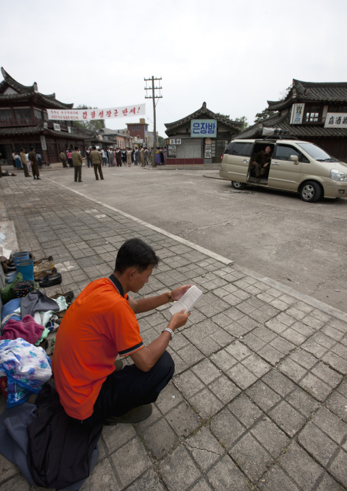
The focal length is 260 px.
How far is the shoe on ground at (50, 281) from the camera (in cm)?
377.3
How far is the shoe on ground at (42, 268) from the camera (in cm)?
411.5
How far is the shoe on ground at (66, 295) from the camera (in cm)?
339.8
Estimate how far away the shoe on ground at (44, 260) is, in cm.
440.2
